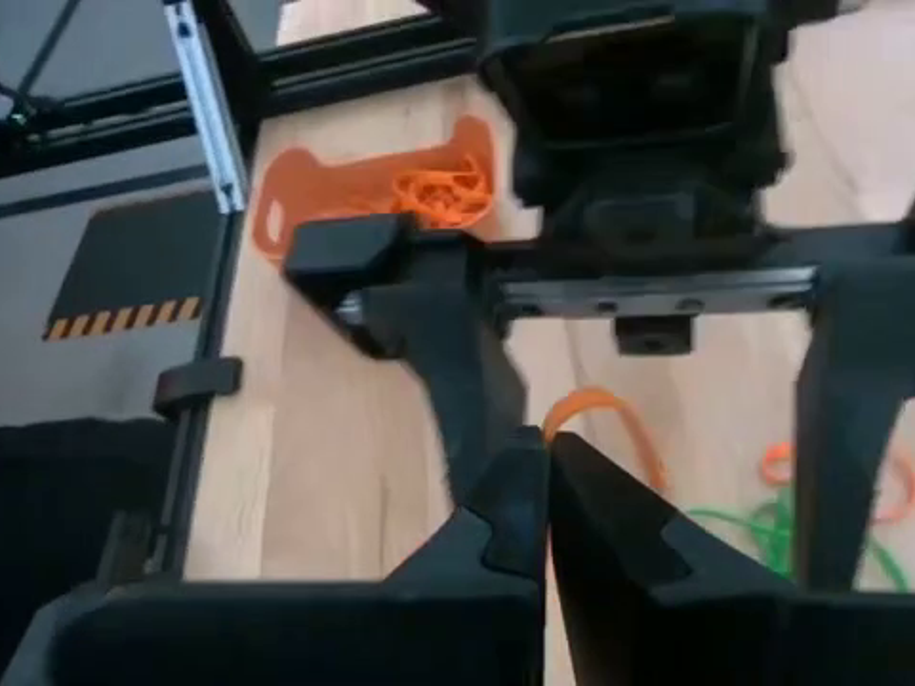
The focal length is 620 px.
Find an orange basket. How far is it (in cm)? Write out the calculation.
Pixel: (435, 181)
Edges: (258, 201), (493, 176)
Span in the image = sqrt((493 - 258)**2 + (201 - 176)**2) = 236 px
Actual span ~ 15.2 cm
Distance = focal length * actual span / span in the image = 620 * 15.2 / 236 = 39.9 cm
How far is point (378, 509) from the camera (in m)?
0.33
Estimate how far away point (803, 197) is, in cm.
39.1
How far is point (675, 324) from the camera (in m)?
0.16
